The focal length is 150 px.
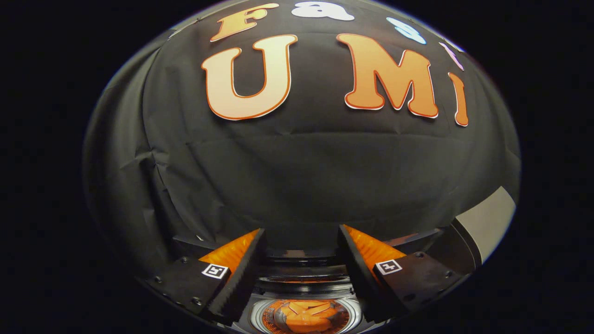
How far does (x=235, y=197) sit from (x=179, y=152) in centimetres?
32.0

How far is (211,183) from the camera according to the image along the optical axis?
21.49 inches

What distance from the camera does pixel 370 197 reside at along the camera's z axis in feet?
1.728

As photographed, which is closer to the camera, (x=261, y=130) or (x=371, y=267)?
(x=371, y=267)

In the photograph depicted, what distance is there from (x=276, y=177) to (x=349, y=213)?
331 millimetres

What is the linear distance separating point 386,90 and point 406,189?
43.0cm

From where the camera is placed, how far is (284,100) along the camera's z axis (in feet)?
1.239

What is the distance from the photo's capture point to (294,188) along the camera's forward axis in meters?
0.525

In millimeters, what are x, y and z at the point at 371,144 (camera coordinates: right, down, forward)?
(215, -101, 429)

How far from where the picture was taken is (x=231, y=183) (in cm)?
53.7

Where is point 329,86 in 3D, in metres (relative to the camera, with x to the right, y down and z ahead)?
(0.077, -0.272, 0.351)

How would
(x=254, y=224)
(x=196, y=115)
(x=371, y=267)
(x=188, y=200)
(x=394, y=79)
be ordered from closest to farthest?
(x=371, y=267) → (x=394, y=79) → (x=196, y=115) → (x=188, y=200) → (x=254, y=224)

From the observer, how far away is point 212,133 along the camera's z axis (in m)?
0.443

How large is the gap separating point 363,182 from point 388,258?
1.476 ft

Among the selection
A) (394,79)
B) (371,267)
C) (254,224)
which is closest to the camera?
(371,267)

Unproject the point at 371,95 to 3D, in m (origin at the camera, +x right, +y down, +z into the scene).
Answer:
(0.203, -0.257, 0.350)

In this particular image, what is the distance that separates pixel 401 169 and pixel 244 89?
0.599m

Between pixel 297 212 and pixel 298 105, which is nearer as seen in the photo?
pixel 298 105

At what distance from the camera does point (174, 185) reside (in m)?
0.449

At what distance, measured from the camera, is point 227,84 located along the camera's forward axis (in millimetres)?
353

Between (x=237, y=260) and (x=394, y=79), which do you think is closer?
(x=237, y=260)

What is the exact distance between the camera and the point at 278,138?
1.443 feet

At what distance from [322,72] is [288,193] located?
1.523 ft
